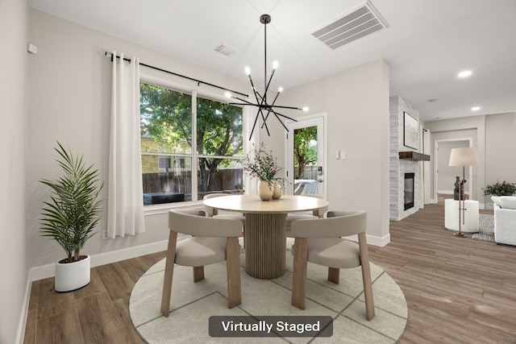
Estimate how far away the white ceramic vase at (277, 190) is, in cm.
249.4
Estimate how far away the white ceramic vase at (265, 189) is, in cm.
239.6
